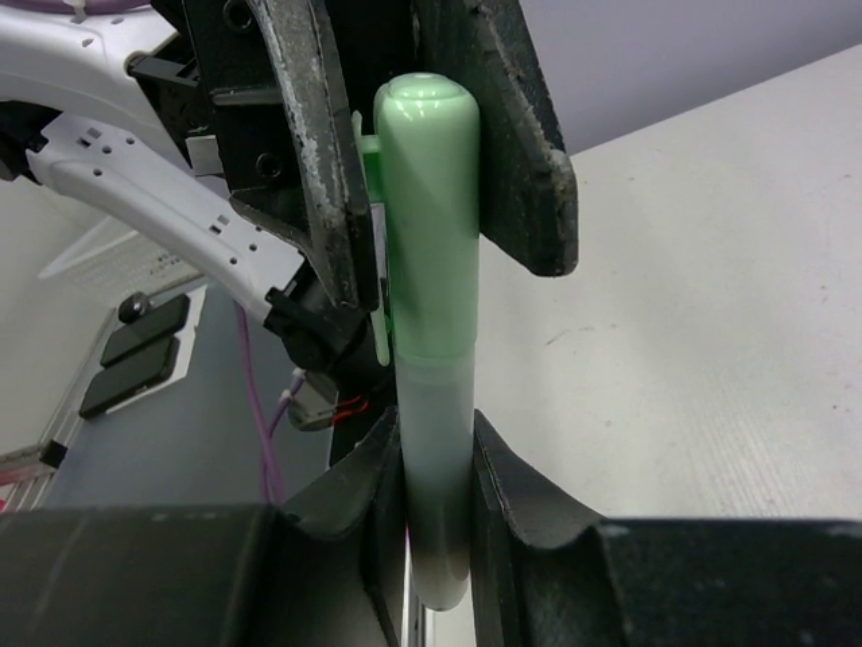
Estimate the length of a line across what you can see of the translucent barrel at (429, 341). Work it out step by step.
Actual size ≈ 1.3 cm
Endpoints: (393, 341), (474, 341)
Size in pixels = 474 − 393 = 81 px
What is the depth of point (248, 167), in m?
0.113
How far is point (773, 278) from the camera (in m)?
0.412
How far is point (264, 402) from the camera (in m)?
0.579
